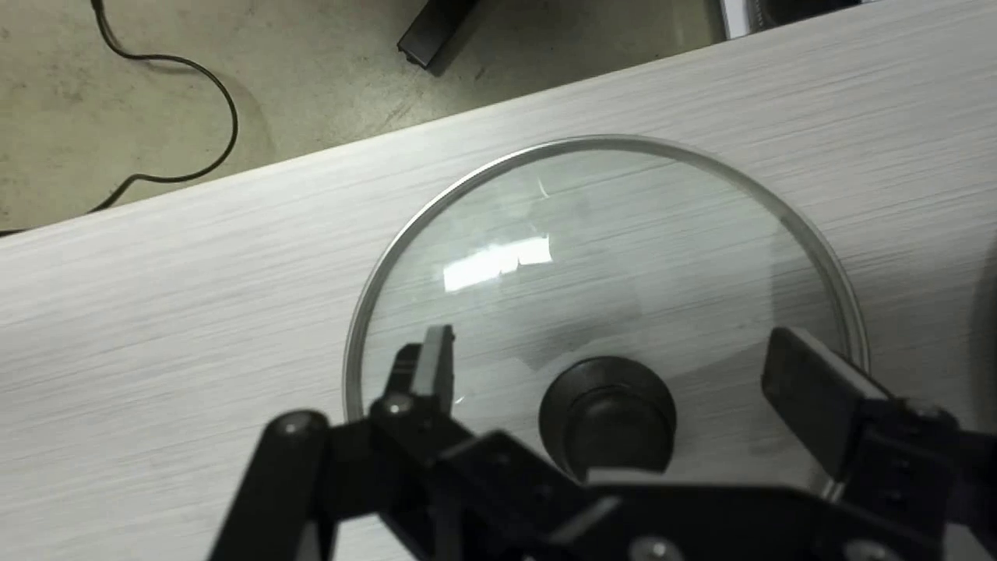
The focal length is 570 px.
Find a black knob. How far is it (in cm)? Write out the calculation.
Location: (614, 421)
Edge pixels: (538, 422), (675, 410)
Size in pixels = √((675 − 538)² + (422 − 410)²) = 138 px
Real size ≈ 5.9 cm
Depth = focal length × real size / size in pixels = 570 × 5.9 / 138 = 24.4 cm
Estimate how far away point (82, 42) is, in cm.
115.9
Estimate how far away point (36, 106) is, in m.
1.184
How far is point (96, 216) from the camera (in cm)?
27.8
